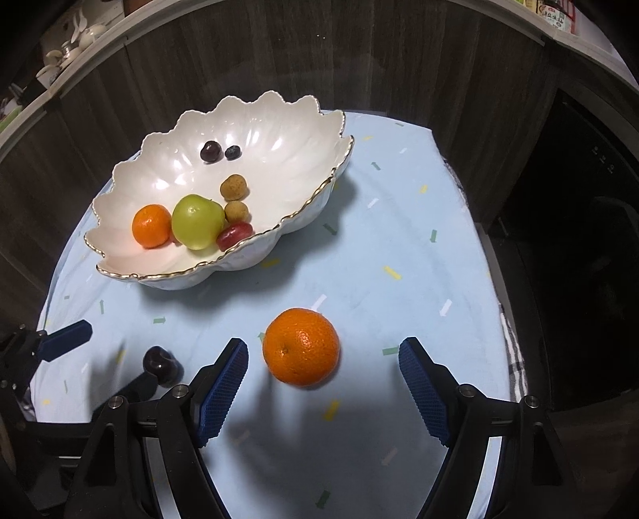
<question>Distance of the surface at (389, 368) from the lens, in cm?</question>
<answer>15.3cm</answer>
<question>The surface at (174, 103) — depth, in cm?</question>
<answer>40.9cm</answer>
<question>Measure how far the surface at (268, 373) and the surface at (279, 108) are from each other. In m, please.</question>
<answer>0.298m</answer>
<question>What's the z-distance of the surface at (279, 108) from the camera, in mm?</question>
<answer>259mm</answer>
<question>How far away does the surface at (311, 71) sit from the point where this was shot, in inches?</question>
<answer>14.9in</answer>
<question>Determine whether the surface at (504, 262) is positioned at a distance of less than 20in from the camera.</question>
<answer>nope</answer>
